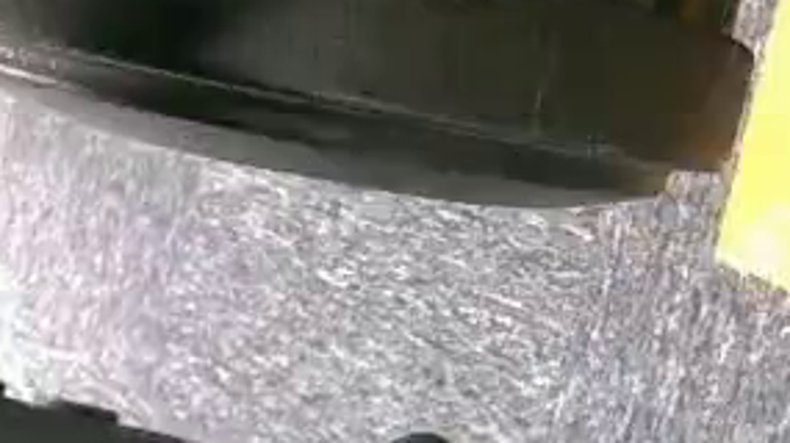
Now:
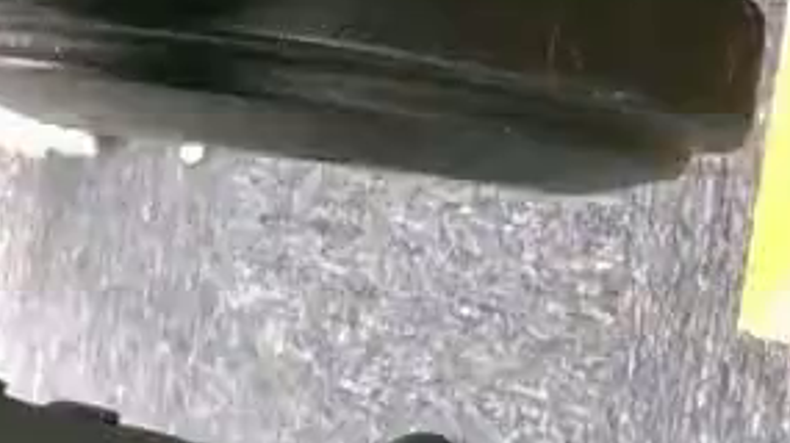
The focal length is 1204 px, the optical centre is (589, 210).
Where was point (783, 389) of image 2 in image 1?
[752, 321]
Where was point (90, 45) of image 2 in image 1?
[87, 68]
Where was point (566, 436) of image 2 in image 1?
[537, 346]
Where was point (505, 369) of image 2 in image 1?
[482, 275]
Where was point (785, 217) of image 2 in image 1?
[770, 154]
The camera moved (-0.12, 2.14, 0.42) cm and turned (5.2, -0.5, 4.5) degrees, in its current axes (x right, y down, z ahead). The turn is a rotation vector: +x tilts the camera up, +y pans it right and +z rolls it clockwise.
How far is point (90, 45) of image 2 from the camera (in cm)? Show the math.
Same point in image 1: (87, 68)
Lens distortion: small
Without the rotation = (87, 68) rotated by (-5.2, 0.5, -4.5) degrees = (97, 217)
Parallax in y = 217 − 45 = 172 px
Pixels from centre = 217 − 210 = 7 px
Depth = (focal length × move down − pixels from centre × move ahead) ÷ parallax = (1204 × 2.14 − 7 × 0.42) ÷ 172 = (2576.56 − 2.94) ÷ 172 = 2573.62 ÷ 172 = 15.0 cm
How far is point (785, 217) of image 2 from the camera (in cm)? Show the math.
Same point in image 1: (770, 154)
Lens distortion: small
Without the rotation = (770, 154) rotated by (-5.2, 0.5, -4.5) degrees = (780, 249)
Parallax in y = 249 − 217 = 32 px
Pixels from centre = 249 − 210 = 39 px
Depth = (focal length × move down − pixels from centre × move ahead) ÷ parallax = (1204 × 2.14 − 39 × 0.42) ÷ 32 = (2576.56 − 16.38) ÷ 32 = 2560.18 ÷ 32 = 80.0 cm
